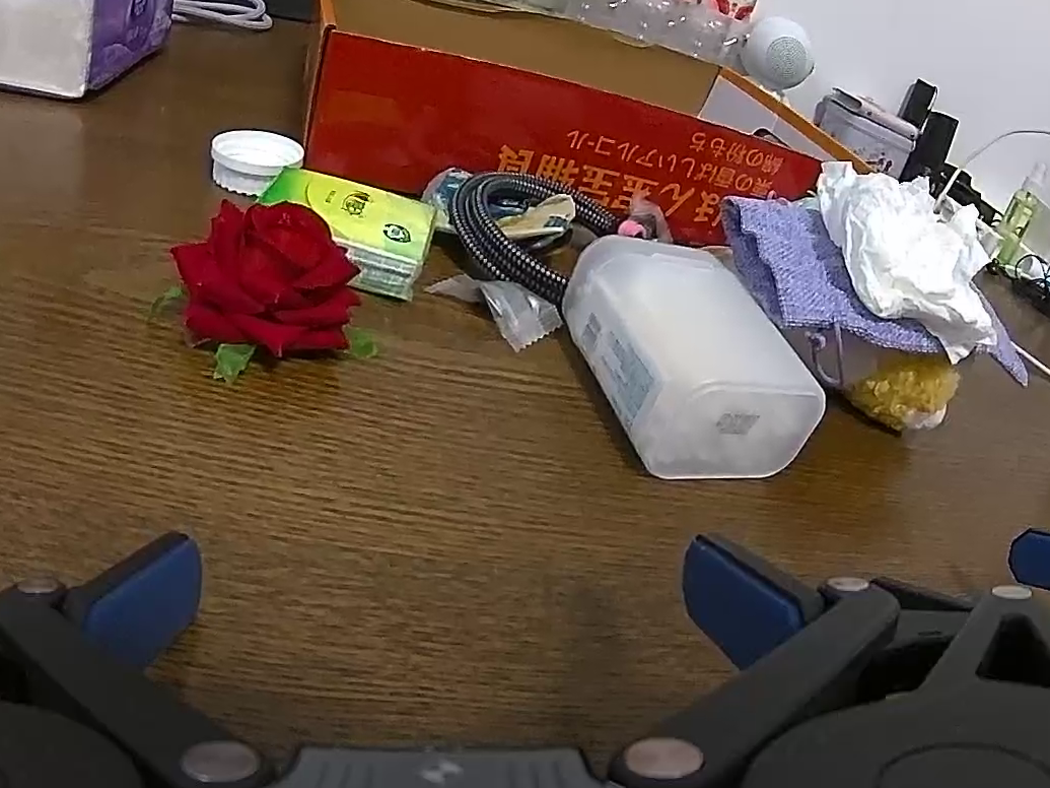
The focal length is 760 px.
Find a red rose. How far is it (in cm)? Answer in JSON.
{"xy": [270, 275], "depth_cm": 21.7}
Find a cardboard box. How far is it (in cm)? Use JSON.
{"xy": [422, 82], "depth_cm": 31.6}
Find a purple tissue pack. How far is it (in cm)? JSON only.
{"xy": [61, 27], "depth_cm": 33.4}
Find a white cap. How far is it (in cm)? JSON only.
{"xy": [247, 160], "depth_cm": 30.6}
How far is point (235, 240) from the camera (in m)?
0.222
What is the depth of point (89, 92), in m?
0.371
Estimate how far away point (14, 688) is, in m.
0.079
